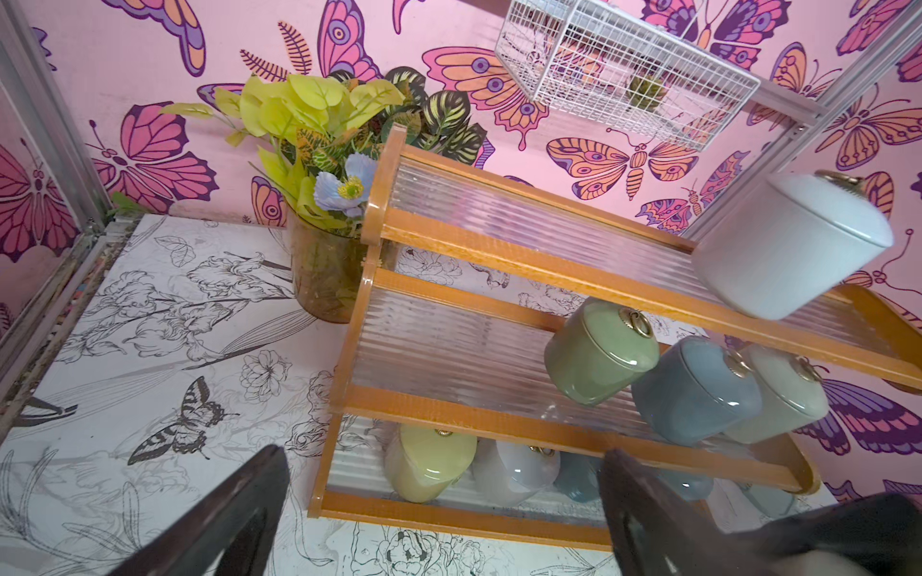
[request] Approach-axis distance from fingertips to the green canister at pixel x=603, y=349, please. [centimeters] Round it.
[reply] about 16 centimeters
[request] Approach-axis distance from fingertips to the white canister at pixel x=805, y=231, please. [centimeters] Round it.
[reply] about 13 centimeters
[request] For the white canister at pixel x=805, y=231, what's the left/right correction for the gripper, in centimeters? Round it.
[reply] right: 22 centimeters
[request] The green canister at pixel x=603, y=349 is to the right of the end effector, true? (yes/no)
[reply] yes
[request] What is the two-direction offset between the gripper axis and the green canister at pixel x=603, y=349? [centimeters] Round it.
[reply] right: 13 centimeters, then down: 8 centimeters
